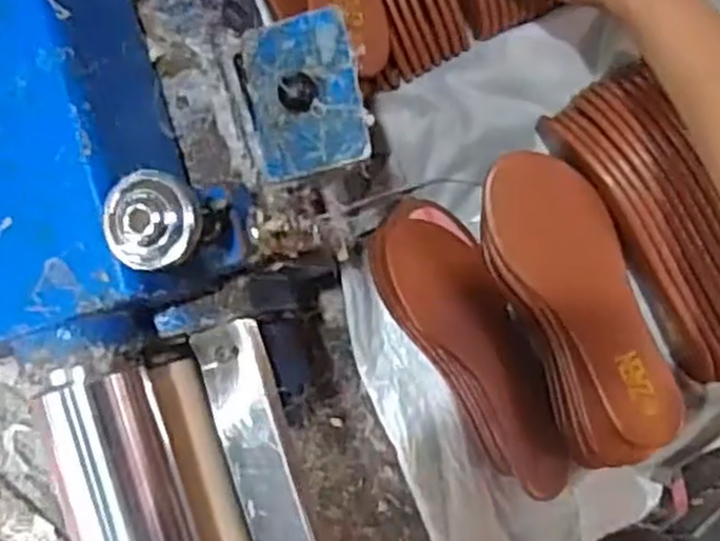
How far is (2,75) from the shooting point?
0.373 m

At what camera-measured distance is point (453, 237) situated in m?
0.642

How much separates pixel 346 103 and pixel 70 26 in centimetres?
14.2

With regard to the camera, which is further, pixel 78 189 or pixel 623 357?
pixel 623 357

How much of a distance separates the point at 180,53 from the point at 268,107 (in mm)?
57

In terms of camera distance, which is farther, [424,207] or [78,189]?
[424,207]

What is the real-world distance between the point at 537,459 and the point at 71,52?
0.429 m

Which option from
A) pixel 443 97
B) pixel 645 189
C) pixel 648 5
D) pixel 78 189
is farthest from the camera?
pixel 443 97

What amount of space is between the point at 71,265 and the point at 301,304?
1.106 feet

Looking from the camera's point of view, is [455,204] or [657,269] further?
[455,204]

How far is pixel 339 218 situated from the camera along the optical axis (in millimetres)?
634

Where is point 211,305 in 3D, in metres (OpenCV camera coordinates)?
(-0.079, 0.019, 0.441)

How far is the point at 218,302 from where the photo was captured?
442 mm

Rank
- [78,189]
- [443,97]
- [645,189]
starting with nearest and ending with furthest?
[78,189] → [645,189] → [443,97]

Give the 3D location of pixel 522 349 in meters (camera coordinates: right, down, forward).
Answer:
(0.124, 0.061, 0.633)

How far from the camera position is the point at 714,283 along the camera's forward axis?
1.906 ft

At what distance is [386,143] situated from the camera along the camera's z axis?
642mm

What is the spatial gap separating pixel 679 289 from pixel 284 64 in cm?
32.6

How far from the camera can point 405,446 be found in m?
0.671

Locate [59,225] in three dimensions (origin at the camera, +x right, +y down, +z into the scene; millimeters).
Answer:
(-133, -20, 366)

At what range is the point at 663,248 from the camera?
0.584 m

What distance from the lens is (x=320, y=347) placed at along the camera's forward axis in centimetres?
69.4

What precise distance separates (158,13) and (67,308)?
183mm
